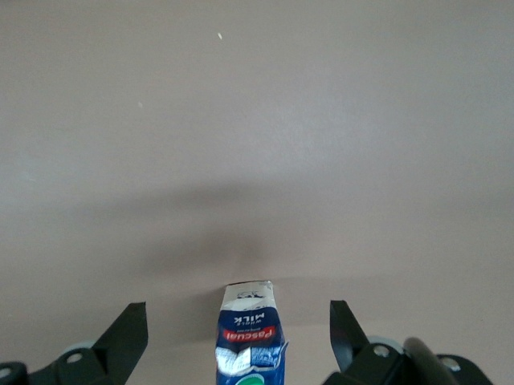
Need to align with the milk: what's my horizontal and vertical correction? Reply in plain English.
Answer: The offset is 0.00 m right and 0.11 m down.
By how much should the gripper move forward to bring its tips level with the milk? Reply in plain English.
Answer: Roughly 0.15 m ahead of the tips.
